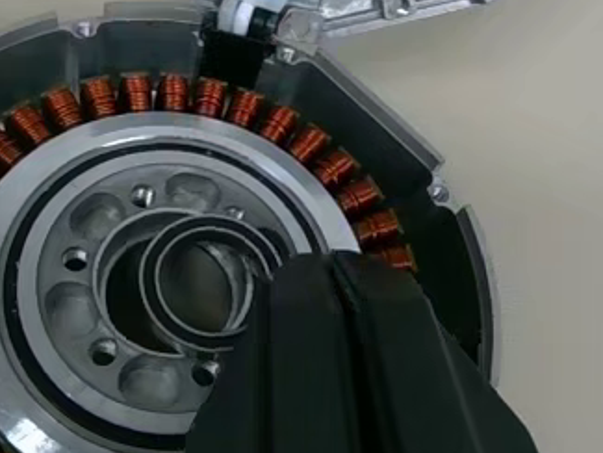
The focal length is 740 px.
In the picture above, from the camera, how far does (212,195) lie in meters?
0.108

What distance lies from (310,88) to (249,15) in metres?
0.015

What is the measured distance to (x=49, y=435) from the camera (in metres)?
0.090

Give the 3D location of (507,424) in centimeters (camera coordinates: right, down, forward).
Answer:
(1.8, 1.7, 6.6)

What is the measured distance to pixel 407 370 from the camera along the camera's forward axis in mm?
67

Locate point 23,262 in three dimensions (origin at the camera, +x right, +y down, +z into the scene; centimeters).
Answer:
(-3.8, 0.5, 9.6)

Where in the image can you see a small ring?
(205,281)

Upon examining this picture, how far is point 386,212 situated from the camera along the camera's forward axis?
116 mm

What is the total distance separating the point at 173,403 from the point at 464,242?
0.048 metres

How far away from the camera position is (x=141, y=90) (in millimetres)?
113

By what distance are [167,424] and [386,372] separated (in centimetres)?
3.8

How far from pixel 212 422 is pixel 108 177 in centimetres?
4.9

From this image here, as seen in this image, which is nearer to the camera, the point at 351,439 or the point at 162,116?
the point at 351,439

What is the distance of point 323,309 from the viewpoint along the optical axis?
7.7 centimetres

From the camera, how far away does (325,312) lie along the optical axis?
7.6 cm

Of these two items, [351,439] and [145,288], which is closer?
[351,439]

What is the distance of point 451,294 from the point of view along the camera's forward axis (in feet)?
0.363
